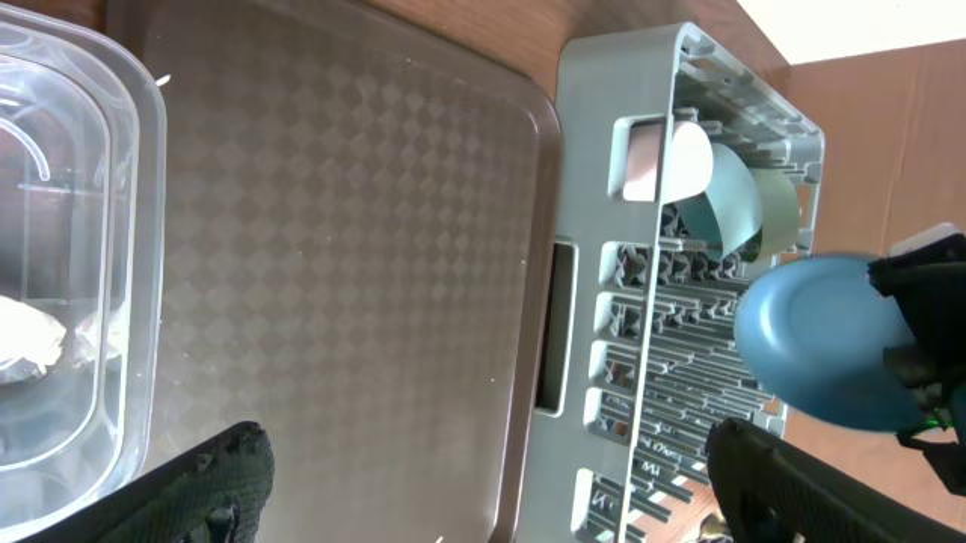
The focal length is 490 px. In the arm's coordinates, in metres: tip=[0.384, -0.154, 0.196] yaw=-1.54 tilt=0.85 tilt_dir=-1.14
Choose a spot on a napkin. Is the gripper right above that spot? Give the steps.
Napkin: pixel (30, 340)
Going straight down, the gripper lands at: (179, 293)
Gap right in the image: about -0.054 m
Gap up in the image: about -0.007 m
Image right, in the arm's axes = (cos(yaw), sin(yaw)) = (cos(-1.54), sin(-1.54)) = (0.031, -1.000)
Image up, in the arm's axes = (-sin(yaw), cos(yaw)) = (1.000, 0.031)
Move = gap right * image right + gap up * image up = -0.054 * (0.031, -1.000) + (-0.007) * (1.000, 0.031) = (-0.009, 0.054) m
Target = tip + move = (0.384, -0.154) + (-0.009, 0.054) = (0.375, -0.100) m
Distance to move = sqrt((-0.009)^2 + 0.054^2) = 0.055 m
Lined up (within 0.02 m)? 0.055 >= 0.02, so no
